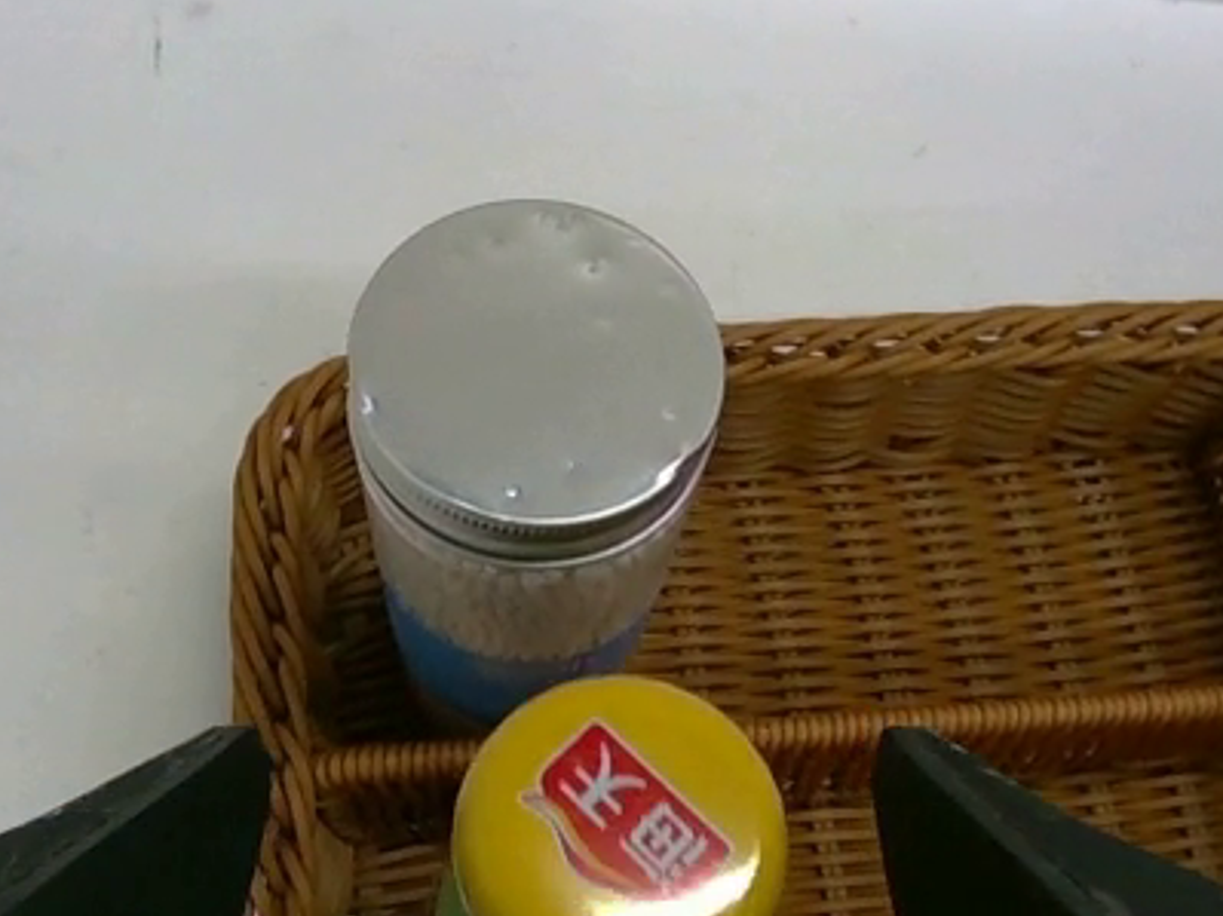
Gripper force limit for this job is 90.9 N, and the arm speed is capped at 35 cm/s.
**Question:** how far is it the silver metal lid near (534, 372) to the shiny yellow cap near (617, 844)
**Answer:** 8.7cm

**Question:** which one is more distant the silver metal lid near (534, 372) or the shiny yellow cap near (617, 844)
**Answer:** the silver metal lid

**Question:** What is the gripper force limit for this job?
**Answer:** 90.9 N

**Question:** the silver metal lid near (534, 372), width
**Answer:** 5.6cm

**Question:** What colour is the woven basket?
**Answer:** The woven basket is brown.

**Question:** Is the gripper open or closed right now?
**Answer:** Open

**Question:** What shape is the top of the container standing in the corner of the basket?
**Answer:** Round

